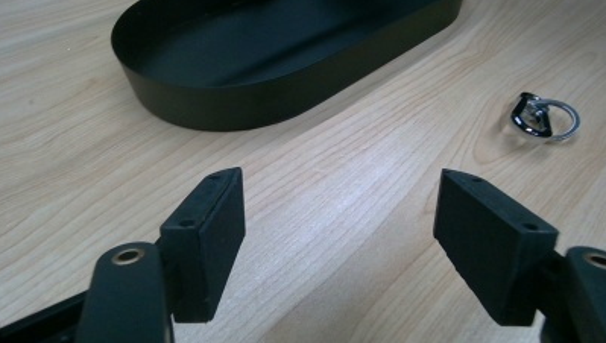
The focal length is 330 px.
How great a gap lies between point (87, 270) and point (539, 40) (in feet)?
1.068

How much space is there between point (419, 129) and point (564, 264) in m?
0.133

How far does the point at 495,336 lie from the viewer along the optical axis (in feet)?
0.385

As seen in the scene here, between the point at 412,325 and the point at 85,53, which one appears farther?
the point at 85,53

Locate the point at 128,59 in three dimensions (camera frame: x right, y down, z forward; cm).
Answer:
(-11.2, -7.2, 21.3)

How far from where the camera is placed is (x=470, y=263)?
0.273ft

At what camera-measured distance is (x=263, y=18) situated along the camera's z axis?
276 mm

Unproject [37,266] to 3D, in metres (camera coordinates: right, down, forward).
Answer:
(-0.114, 0.041, 0.143)

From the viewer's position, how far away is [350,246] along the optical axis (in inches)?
5.63

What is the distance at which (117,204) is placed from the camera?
163mm

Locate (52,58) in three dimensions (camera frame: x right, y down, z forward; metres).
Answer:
(-0.191, -0.086, 0.253)

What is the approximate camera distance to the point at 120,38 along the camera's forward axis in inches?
8.29

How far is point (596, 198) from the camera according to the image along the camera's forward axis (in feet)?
0.504

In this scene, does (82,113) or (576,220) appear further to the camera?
(82,113)

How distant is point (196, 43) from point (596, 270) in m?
0.264

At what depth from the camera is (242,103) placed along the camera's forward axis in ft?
0.588

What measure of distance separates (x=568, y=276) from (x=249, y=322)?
0.102 metres

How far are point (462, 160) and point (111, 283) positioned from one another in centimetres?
16.6

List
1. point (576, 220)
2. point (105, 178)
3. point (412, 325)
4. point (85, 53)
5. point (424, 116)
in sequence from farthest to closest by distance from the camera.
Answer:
point (85, 53)
point (424, 116)
point (105, 178)
point (576, 220)
point (412, 325)

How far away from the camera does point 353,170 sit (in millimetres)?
171

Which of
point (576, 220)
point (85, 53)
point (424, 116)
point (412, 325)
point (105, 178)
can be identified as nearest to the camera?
point (412, 325)

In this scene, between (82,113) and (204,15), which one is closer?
(82,113)

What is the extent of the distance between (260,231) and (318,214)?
2.8 cm
